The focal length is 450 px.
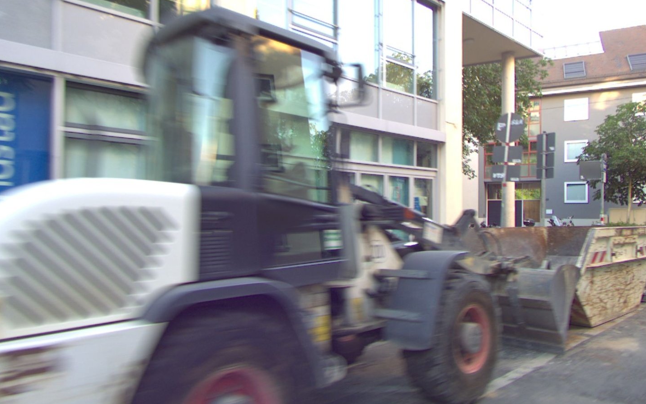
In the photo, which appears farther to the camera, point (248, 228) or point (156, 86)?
point (156, 86)

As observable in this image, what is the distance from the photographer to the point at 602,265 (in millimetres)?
6036

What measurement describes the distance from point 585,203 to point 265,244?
35.1m

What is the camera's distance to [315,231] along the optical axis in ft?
10.1

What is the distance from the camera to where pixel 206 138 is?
254cm

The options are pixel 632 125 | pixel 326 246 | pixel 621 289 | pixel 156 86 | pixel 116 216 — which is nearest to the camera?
pixel 116 216

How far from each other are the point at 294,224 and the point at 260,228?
240 mm

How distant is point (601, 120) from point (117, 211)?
3706 cm

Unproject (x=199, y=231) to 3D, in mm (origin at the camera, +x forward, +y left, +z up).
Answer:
(2236, 624, -142)

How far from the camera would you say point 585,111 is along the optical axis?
118ft

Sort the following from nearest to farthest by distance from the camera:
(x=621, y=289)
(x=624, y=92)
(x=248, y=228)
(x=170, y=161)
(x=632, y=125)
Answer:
1. (x=248, y=228)
2. (x=170, y=161)
3. (x=621, y=289)
4. (x=632, y=125)
5. (x=624, y=92)

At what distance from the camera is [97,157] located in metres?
2.58

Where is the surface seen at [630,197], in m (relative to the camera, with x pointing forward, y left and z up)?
(28.97, -19.39, 0.24)

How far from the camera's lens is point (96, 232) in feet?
6.35

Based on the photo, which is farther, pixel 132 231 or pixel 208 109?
pixel 208 109

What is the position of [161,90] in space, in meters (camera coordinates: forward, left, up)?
(2.77, 1.01, 0.67)

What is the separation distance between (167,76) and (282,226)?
1485 millimetres

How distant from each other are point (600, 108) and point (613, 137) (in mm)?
7051

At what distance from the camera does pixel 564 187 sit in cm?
3326

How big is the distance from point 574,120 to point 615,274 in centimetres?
3092

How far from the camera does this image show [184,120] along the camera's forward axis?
2.70 meters

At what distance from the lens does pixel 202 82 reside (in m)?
2.65

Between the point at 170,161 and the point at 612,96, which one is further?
the point at 612,96
